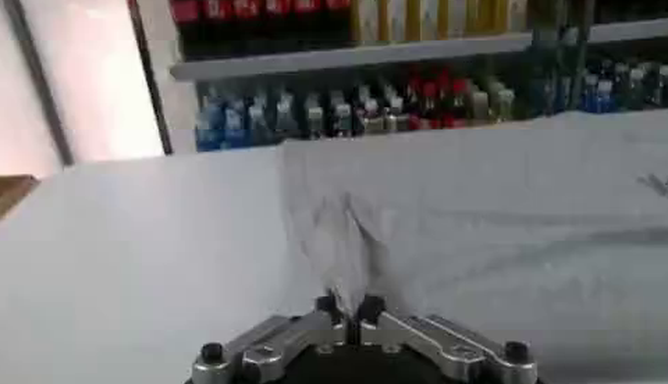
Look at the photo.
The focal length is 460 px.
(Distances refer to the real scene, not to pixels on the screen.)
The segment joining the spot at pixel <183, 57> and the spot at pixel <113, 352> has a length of 3.4 ft.
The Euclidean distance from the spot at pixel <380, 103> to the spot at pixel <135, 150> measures 3.7 ft.
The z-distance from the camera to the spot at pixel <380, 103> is 4.1 ft.
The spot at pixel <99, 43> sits 5.5 ft from the camera.
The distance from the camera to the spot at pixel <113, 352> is 0.7 ft.
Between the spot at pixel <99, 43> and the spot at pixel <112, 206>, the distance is 5.2 ft.
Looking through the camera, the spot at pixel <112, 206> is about 1.1 ft away.
